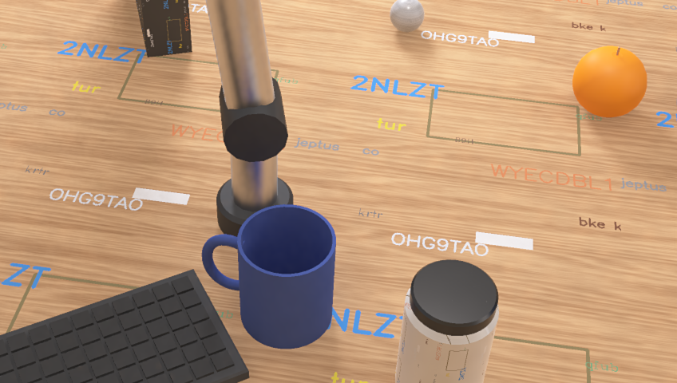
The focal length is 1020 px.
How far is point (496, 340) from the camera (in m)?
0.933
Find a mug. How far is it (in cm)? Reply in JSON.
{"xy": [275, 296], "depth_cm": 86.6}
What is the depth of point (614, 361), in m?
0.921
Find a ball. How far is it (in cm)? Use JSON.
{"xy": [406, 15], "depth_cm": 124.0}
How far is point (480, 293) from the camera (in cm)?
80.6
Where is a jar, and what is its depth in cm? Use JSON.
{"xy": [447, 325], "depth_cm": 78.4}
